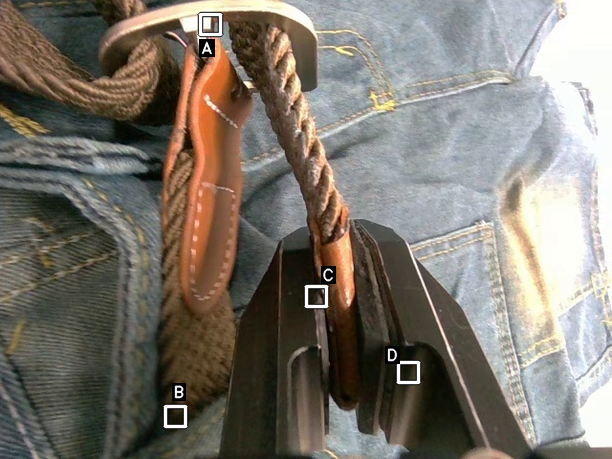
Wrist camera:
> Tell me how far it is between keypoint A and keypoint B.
About 82 mm
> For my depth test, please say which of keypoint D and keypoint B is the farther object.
Keypoint B
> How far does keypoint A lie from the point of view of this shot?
About 74 mm
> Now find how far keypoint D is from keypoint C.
About 19 mm
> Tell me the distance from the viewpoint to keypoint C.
About 66 mm
